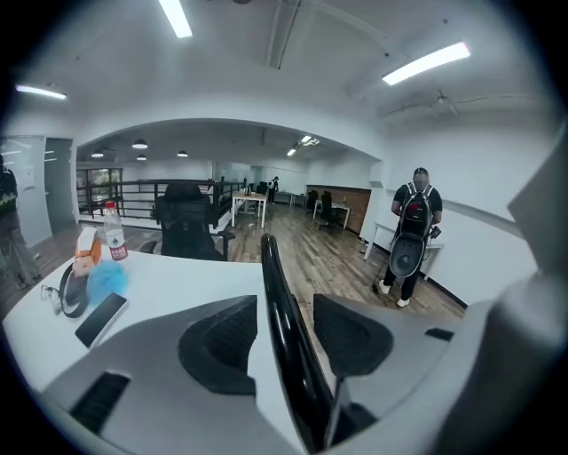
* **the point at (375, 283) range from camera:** 5.7 ft.
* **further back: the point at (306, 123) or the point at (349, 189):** The point at (349, 189).
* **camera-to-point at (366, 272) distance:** 6.5 ft.
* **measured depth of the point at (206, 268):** 1.5 ft.
